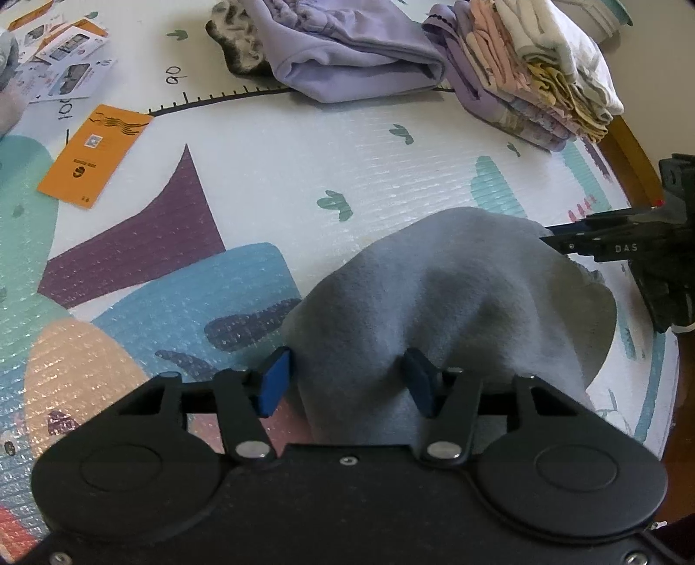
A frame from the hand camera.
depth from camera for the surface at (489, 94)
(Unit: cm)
Approximately 31.0 centimeters.
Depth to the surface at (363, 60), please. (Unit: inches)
Roughly 8.7 inches.
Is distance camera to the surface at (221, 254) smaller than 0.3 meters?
Yes.
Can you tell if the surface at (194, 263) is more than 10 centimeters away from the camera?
Yes.
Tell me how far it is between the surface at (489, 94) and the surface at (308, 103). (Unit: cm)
I get 22.2 centimeters.
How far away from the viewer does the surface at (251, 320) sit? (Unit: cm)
16.6 centimeters, roughly.
